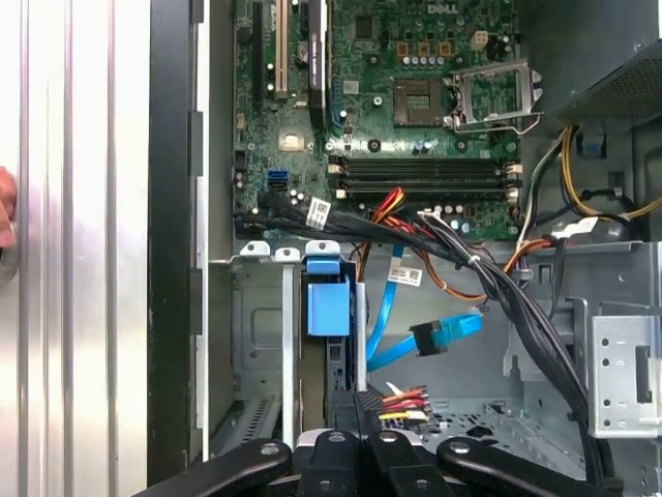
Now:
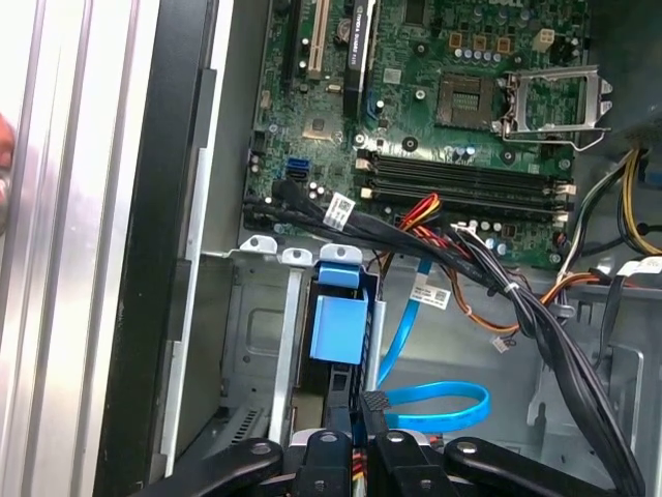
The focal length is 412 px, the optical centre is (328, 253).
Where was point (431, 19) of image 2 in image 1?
[379, 32]
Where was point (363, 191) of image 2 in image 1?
[338, 192]
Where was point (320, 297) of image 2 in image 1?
[310, 285]
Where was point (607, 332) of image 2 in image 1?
[557, 288]
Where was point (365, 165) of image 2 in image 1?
[337, 169]
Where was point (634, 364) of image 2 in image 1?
[583, 312]
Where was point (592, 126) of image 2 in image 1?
[528, 112]
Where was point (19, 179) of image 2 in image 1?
[24, 220]
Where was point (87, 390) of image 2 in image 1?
[112, 403]
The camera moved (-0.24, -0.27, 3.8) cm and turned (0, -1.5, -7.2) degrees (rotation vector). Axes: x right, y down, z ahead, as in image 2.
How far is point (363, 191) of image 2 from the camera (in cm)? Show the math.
Same point in image 1: (338, 192)
Lens distortion: small
With the camera's turn undone = (338, 192) rotated by (0, 1.5, 7.2) degrees = (356, 194)
Disparity in x = 356 - 363 = -7 px, too small to triangulate
Depth by eye ~ 29.0 cm
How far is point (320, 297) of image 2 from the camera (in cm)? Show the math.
Same point in image 1: (310, 285)
Lens distortion: small
With the camera's turn undone = (310, 285) rotated by (0, 1.5, 7.2) degrees = (317, 283)
Disparity in y = 283 - 297 = -14 px
Pixels from centre = 283 - 253 = 30 px
Depth = (focal length * move down - pixels from centre * move ahead) / disparity = (412 * (-0.27) - 30 * 3.8) / (-14) = (-111.24 - 114) / (-14) = -225.24 / (-14) = 16.1 cm
